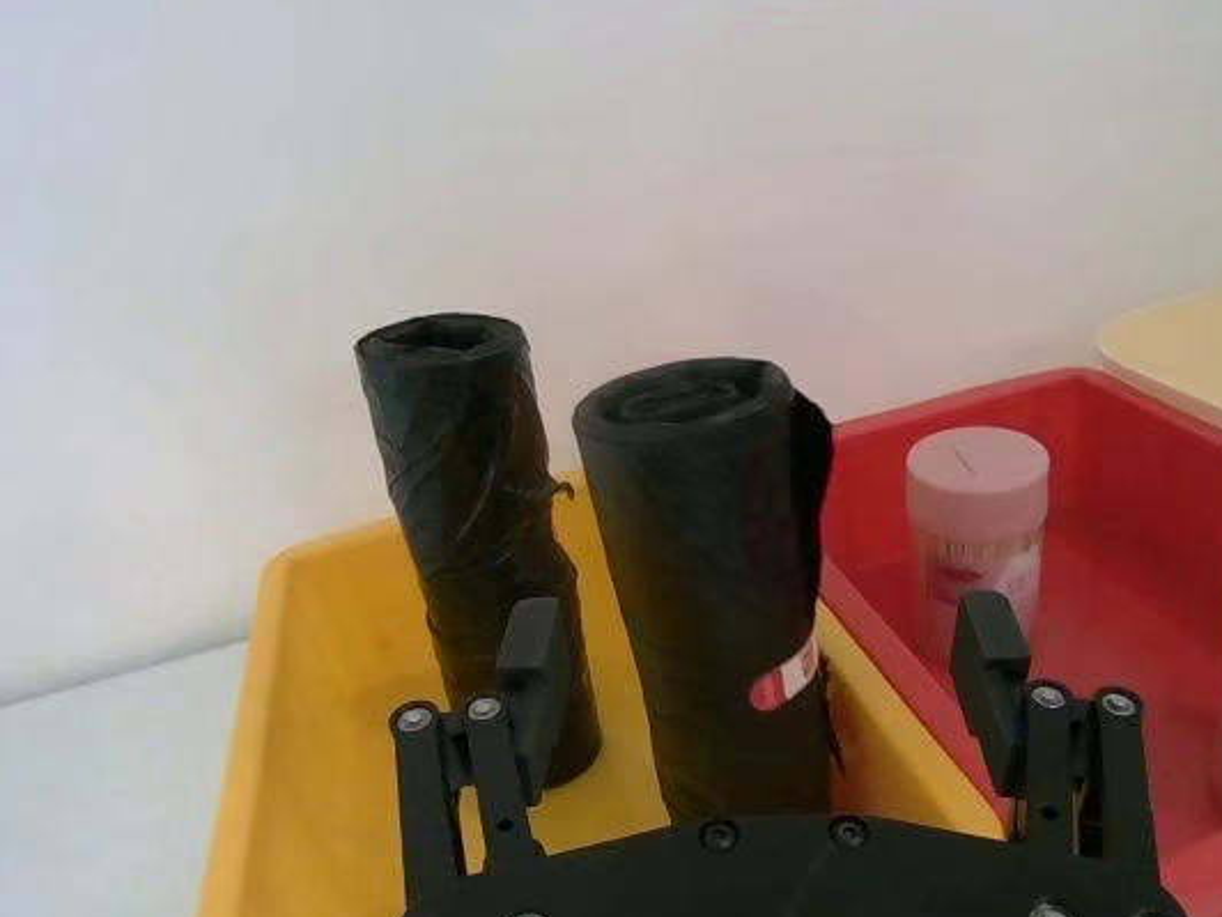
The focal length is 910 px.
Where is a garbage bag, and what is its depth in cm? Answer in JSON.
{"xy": [446, 378], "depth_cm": 25.7}
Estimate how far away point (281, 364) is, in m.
0.371
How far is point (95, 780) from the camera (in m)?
0.364
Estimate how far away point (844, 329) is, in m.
0.471
